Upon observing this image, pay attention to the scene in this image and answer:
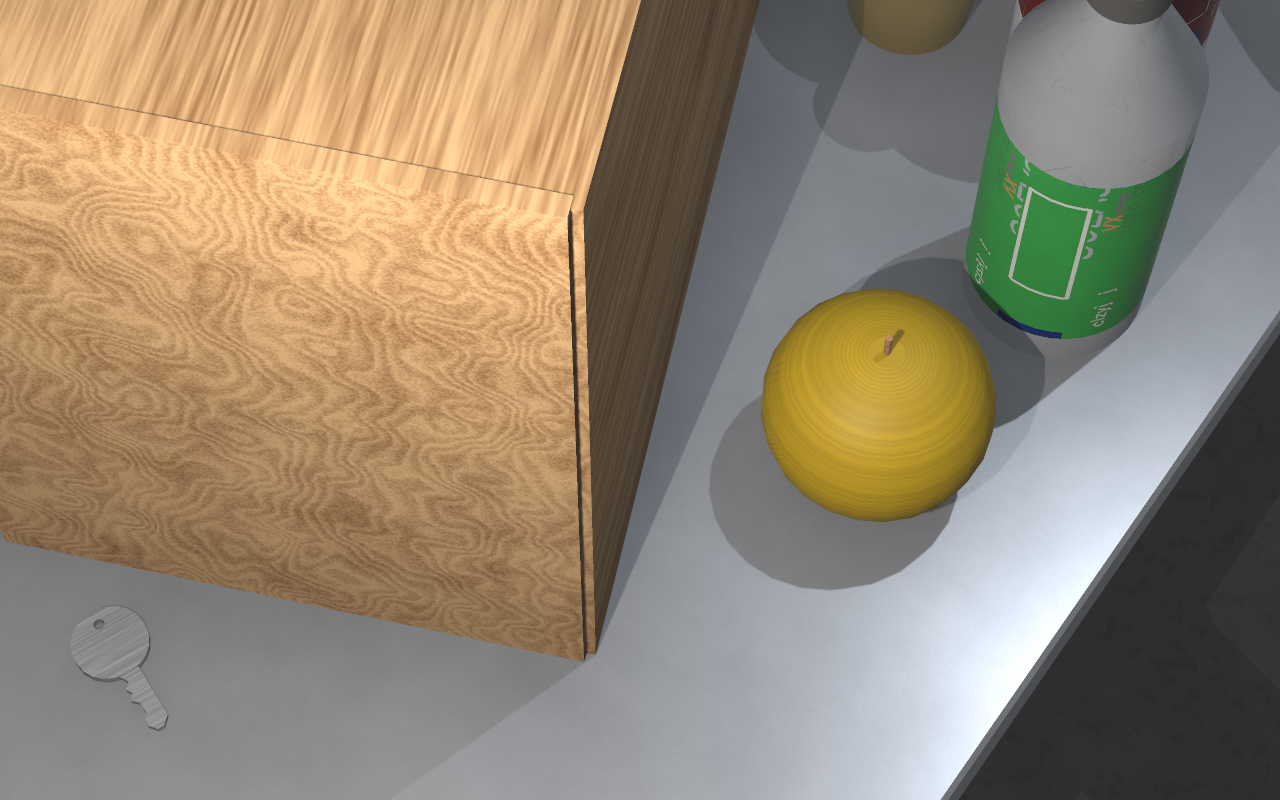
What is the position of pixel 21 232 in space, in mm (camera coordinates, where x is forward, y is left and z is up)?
(824, 179, 49)

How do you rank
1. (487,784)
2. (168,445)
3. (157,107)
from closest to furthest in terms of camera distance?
(157,107), (168,445), (487,784)

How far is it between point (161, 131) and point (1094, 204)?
0.36m

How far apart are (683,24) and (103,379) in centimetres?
21.5

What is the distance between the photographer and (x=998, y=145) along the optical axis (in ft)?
3.25

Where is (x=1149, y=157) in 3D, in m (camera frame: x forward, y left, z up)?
(0.955, -0.171, 0.081)

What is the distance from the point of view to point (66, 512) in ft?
3.28

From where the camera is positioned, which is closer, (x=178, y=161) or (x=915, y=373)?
(x=178, y=161)

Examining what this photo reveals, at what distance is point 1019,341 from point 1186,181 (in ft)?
0.34

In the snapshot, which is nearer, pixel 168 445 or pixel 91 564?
pixel 168 445

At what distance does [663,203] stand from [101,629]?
0.26 meters

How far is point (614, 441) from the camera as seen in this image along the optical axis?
938mm

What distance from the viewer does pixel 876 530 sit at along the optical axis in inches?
40.92

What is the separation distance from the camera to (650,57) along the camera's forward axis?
2.719ft

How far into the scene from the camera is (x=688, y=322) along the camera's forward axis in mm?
1080

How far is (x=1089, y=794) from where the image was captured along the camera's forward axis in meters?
1.67

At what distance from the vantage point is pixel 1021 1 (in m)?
1.10

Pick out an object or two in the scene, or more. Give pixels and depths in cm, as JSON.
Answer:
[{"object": "key", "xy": [118, 656], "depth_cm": 101.2}]
